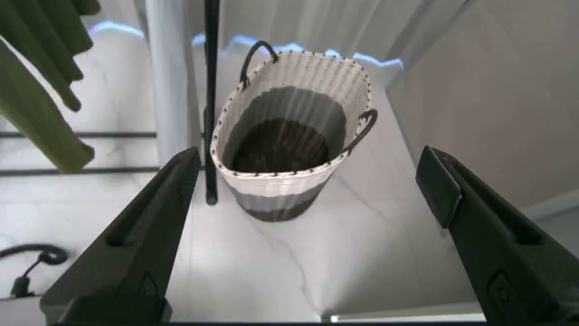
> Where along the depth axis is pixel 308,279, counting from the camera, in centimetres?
I'd estimate 100.8 cm.
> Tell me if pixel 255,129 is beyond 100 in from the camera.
Nope
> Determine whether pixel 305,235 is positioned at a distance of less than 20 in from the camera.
Nope
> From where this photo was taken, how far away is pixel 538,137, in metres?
I'd say 0.903 m.
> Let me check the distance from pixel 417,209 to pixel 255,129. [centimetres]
Somewhere around 79.5 cm.
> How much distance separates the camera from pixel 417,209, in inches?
It's about 50.3 in away.
